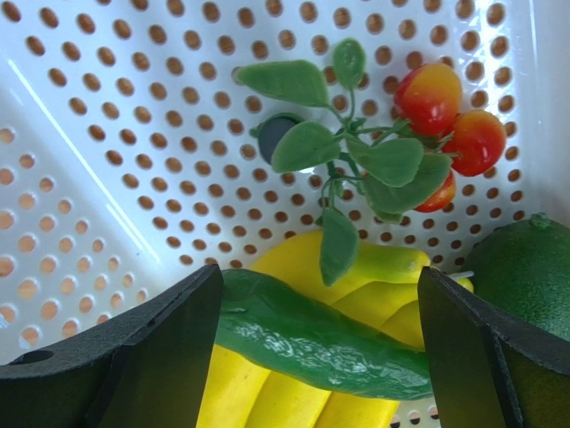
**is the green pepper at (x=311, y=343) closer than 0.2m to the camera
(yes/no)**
Yes

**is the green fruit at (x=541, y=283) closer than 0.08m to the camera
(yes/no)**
No

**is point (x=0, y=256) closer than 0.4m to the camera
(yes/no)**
Yes

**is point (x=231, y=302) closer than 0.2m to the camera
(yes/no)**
Yes

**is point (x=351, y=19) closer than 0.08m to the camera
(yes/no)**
No

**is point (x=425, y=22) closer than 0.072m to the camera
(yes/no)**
No

